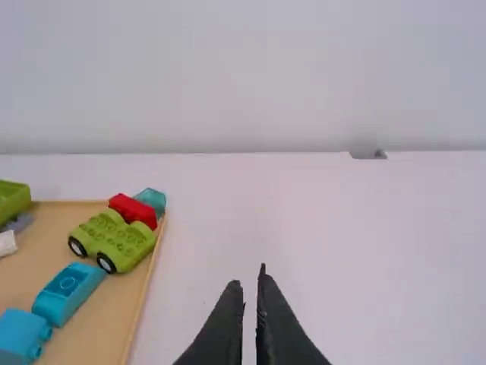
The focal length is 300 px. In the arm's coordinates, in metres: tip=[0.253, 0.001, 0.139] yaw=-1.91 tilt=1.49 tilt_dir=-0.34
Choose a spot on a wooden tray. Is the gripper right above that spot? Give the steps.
Wooden tray: at (115, 342)
Where the gripper would land: below the picture
Gap right in the picture ≈ -0.120 m
Gap up in the picture ≈ 0.089 m
Picture right, in the arm's axes = (cos(yaw), sin(yaw)) = (cos(-1.91), sin(-1.91)) = (-0.333, -0.943)
Picture up, in the arm's axes = (-sin(yaw), cos(yaw)) = (0.943, -0.333)
Move = gap right × picture right + gap up × picture up = -0.120 × (-0.333, -0.943) + 0.089 × (0.943, -0.333) = (0.124, 0.084) m
Target = tip + move = (0.253, 0.001) + (0.124, 0.084) = (0.377, 0.085) m
Length of the move = √(0.124² + 0.084²) = 0.150 m
Lined up (within 0.02 m)? 0.150 ≥ 0.02, so no
